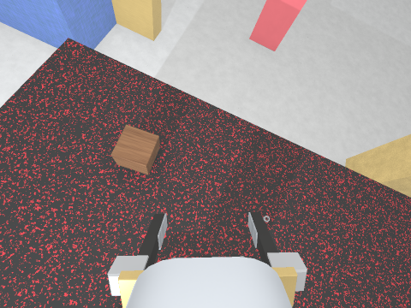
Along the line the hand is pointing, how far ahead of the fingertips does the cube at x=136, y=149 lie? Use millimetres. Number only.

144

Where's the cube at x=136, y=149 relative to the claw, left or right?

left

